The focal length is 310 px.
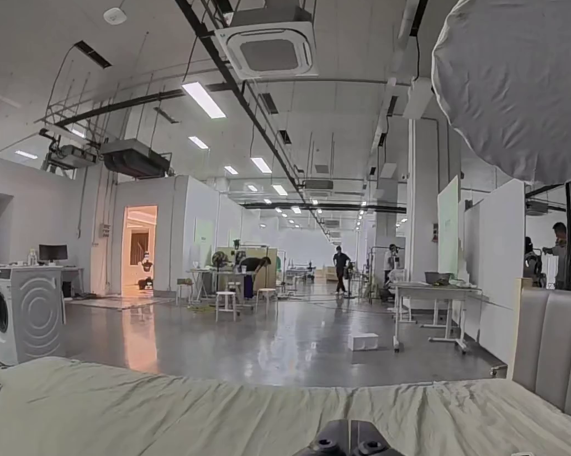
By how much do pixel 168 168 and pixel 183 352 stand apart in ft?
18.521

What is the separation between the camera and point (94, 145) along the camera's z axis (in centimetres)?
667.5

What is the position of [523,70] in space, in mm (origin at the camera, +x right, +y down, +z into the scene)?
(763, -602, 792)

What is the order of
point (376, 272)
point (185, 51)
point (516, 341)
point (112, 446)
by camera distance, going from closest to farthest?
point (112, 446)
point (516, 341)
point (185, 51)
point (376, 272)

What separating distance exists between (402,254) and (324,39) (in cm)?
488.6

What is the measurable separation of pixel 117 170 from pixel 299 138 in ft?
15.187

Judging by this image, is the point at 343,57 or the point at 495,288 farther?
the point at 343,57

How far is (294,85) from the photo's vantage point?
6.734 m

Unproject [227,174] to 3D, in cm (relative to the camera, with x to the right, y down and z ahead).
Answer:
(-160.6, -147.7, 855.1)

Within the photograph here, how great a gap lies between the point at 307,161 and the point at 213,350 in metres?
6.284

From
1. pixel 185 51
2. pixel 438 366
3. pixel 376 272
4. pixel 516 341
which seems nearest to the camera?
pixel 516 341

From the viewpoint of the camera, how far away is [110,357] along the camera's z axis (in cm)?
277.6

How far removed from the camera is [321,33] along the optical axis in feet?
16.629

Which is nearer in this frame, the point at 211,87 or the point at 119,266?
the point at 211,87

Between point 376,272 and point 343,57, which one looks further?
point 376,272

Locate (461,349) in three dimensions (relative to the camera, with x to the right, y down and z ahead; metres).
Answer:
(1.867, 1.269, 2.782)

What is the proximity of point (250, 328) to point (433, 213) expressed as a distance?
4012 millimetres

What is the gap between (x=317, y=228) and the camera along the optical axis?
298.03 inches

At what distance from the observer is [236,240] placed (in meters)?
7.767

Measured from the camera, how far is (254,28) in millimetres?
2911

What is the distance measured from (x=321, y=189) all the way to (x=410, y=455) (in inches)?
300.53

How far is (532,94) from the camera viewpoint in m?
0.813

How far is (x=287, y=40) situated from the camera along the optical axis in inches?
120.73
